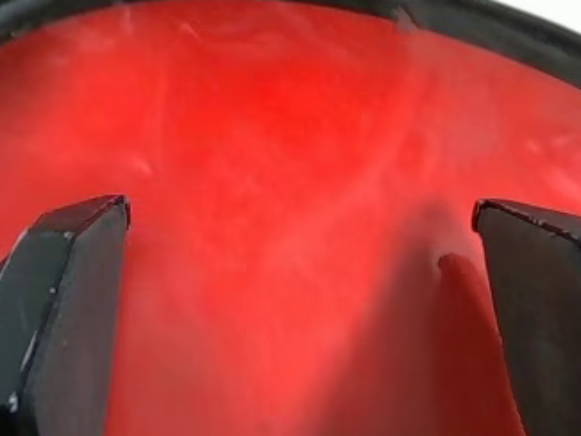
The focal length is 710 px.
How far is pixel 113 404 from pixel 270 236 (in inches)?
1.39

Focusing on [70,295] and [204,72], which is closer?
[70,295]

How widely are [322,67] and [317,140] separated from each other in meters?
0.018

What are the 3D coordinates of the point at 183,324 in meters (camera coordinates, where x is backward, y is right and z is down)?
(-0.104, -0.016, 0.015)

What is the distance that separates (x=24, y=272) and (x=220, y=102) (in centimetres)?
6.3

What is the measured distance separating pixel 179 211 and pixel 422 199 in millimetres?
41

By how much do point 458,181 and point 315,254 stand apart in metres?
0.032

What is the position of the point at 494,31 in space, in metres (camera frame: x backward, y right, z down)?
(-0.146, 0.042, -0.039)

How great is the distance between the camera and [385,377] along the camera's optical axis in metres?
0.104

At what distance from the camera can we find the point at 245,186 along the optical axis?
0.119m

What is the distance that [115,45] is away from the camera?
0.428 feet

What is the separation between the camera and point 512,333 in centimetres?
9.7

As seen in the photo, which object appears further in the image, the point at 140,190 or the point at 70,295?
the point at 140,190

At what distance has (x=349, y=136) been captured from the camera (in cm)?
12.8

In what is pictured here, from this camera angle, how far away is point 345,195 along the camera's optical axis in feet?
0.395

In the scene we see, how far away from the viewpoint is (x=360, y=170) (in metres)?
0.124

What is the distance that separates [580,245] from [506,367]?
0.024m

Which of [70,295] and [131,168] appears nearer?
[70,295]

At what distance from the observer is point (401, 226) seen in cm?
11.9

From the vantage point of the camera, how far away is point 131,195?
0.116 m

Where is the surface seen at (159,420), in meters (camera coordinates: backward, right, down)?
(-0.096, -0.018, 0.027)
